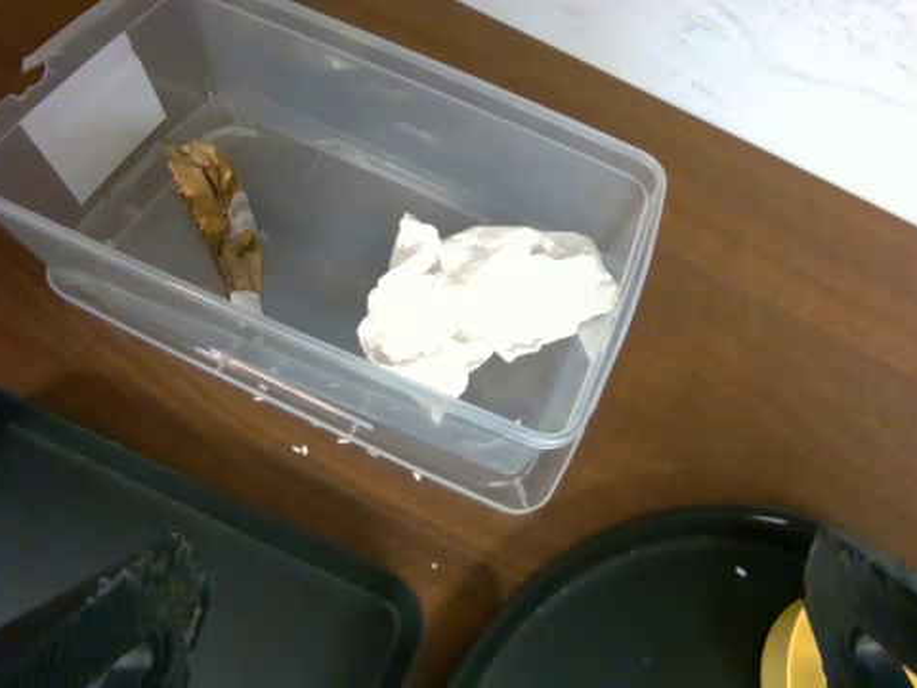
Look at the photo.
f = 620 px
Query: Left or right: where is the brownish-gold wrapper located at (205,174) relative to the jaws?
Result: Left.
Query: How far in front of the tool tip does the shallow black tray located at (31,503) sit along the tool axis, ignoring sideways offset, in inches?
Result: Estimated 6.7 inches.
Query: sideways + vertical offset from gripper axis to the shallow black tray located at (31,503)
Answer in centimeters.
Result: It's 24.0 centimeters to the left and 13.5 centimeters down.
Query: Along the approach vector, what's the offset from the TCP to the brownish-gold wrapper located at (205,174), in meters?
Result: About 0.323 meters along the axis.
